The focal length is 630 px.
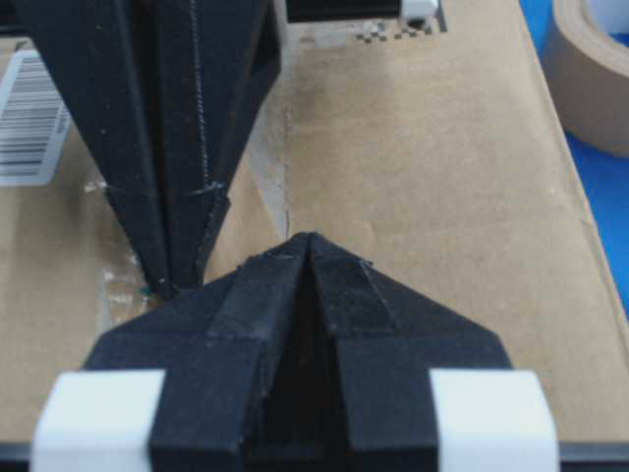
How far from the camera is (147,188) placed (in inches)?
4.54

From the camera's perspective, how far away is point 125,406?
0.064 m

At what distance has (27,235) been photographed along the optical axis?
0.150 metres

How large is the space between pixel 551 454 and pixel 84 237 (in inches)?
4.63

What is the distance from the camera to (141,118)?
0.110m

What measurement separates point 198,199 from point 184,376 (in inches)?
2.04

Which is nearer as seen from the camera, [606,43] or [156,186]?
[156,186]

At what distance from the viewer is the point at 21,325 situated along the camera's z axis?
13.8 cm

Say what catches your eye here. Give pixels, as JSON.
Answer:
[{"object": "white barcode label", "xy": [30, 119]}]

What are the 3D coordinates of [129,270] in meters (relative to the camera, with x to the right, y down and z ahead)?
(-0.039, 0.009, 0.141)

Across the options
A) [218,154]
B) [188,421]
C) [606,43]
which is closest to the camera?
[188,421]

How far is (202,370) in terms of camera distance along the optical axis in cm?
7.0

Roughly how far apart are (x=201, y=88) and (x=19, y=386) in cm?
7.5

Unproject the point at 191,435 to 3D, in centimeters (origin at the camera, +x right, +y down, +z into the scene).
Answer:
(-1.1, 2.0, 6.1)

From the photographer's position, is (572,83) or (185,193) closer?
(185,193)

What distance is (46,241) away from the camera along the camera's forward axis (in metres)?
0.149

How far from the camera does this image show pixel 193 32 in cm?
10.3

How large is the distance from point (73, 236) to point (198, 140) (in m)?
0.056
